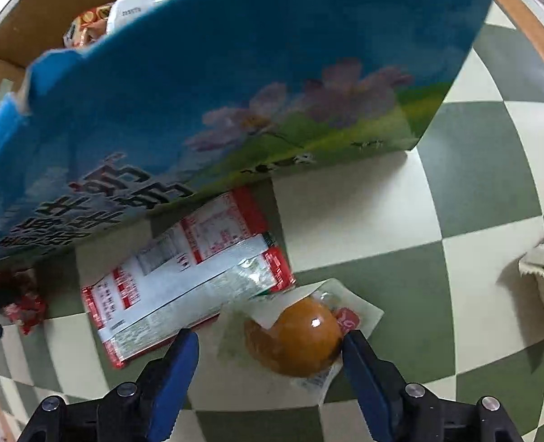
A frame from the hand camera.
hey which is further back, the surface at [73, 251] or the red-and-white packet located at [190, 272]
The surface at [73, 251].
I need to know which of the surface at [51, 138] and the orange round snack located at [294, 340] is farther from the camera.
The orange round snack located at [294, 340].
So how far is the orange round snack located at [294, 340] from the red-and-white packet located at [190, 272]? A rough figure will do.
7 centimetres.
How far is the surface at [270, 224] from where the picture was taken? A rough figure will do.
14 centimetres.
